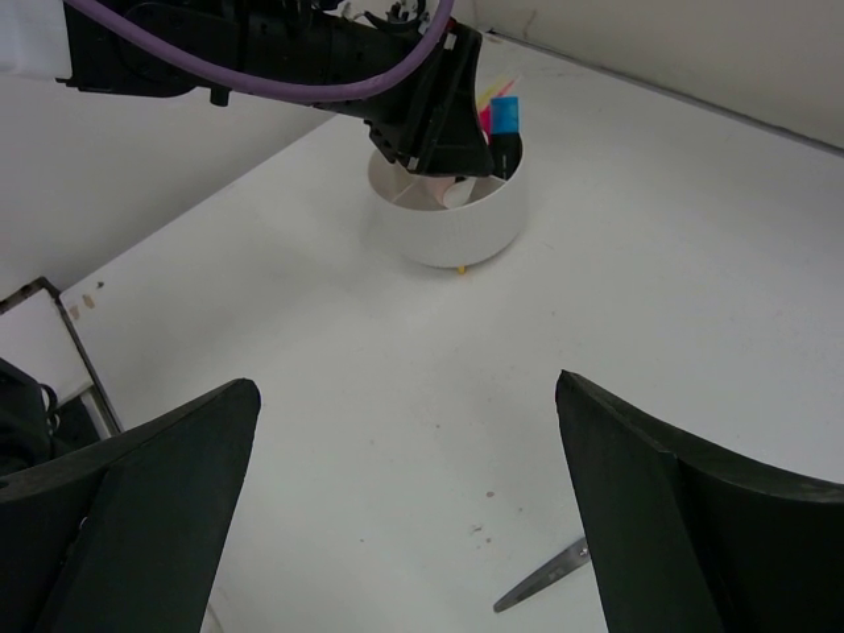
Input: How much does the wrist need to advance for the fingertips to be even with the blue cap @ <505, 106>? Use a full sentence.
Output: The approach-axis offset between the TCP and the blue cap @ <505, 106> is 0.367 meters.
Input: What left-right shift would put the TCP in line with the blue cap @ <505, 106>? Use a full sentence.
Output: The TCP must translate sideways to align with the blue cap @ <505, 106>, by 0.081 meters right.
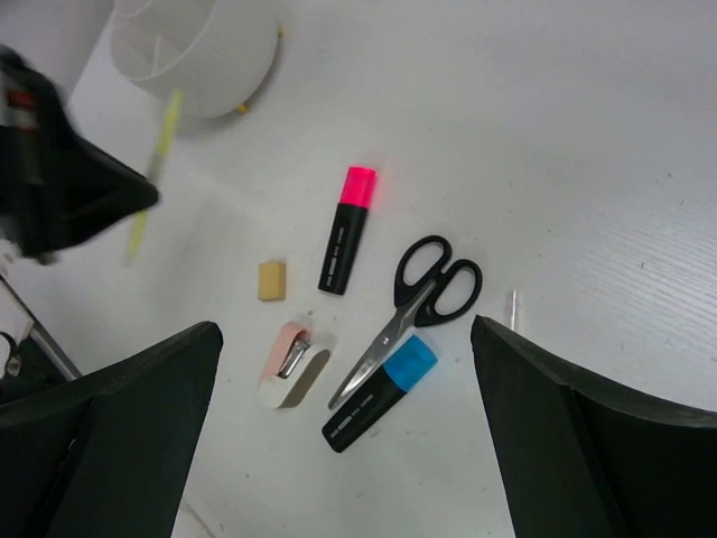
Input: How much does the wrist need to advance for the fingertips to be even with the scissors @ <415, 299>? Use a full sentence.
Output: The approach-axis offset between the TCP and the scissors @ <415, 299> is 0.112 meters.
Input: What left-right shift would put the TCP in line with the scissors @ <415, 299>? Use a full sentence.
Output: The TCP must translate sideways to align with the scissors @ <415, 299>, by 0.046 meters right.
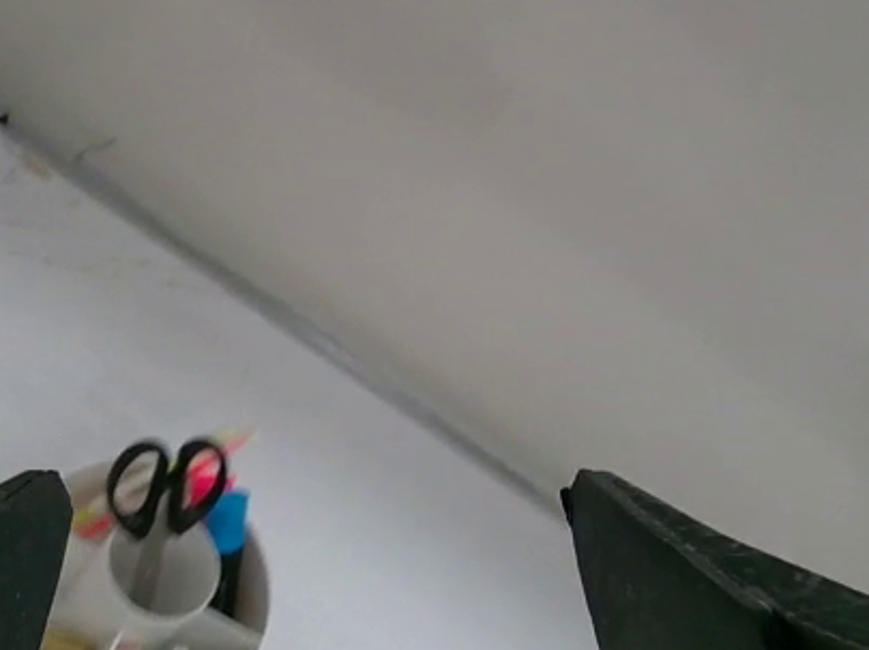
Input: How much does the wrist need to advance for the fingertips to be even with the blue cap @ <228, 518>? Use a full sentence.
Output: The approach-axis offset between the TCP and the blue cap @ <228, 518> is 0.168 meters.
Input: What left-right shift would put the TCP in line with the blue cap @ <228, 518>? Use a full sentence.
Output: The TCP must translate sideways to align with the blue cap @ <228, 518>, by 0.064 meters left.
